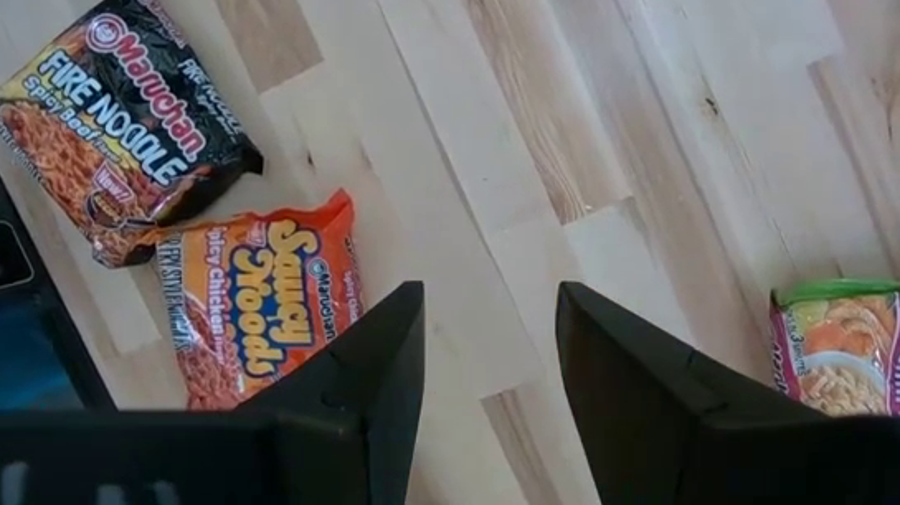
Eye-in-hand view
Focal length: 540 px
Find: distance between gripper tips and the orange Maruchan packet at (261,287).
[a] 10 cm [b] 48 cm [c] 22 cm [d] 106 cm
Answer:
c
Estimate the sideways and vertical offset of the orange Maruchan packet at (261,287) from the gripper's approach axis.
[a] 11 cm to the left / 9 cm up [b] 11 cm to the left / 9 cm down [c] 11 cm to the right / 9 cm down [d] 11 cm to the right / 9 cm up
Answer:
b
